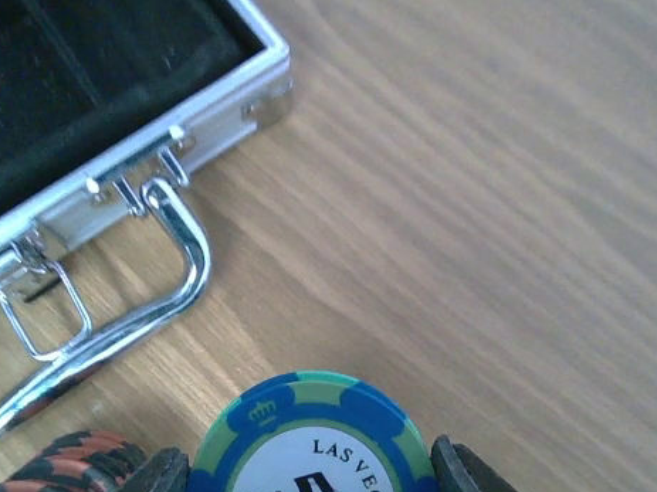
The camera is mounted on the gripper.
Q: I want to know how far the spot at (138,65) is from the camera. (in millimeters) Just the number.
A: 192
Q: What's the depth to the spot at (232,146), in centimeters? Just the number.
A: 18.9
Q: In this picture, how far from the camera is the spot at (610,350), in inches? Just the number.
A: 6.7
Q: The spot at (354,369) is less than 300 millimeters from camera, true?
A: yep
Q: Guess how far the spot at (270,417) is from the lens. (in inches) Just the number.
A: 3.4
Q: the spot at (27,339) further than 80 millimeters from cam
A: yep
